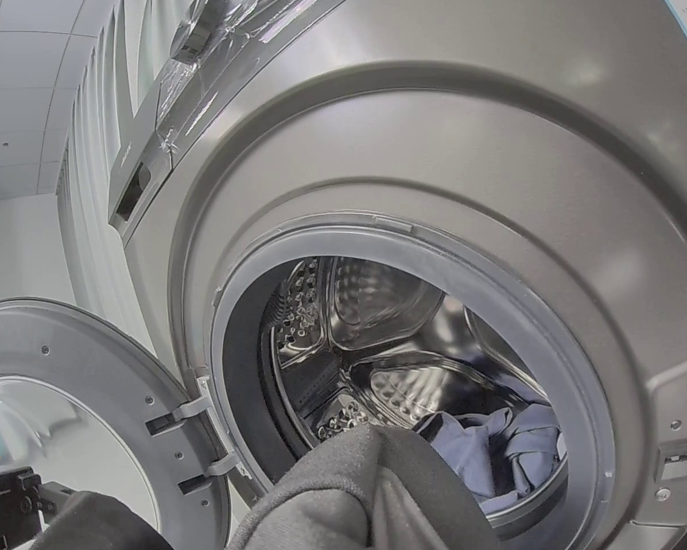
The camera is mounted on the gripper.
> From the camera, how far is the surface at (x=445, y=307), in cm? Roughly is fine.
roughly 41 cm
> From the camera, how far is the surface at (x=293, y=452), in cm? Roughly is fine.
roughly 31 cm
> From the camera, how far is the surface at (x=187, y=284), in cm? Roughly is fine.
roughly 27 cm
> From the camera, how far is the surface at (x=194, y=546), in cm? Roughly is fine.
roughly 24 cm
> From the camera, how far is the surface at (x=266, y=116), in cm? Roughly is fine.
roughly 16 cm
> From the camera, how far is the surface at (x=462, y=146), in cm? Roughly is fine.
roughly 12 cm
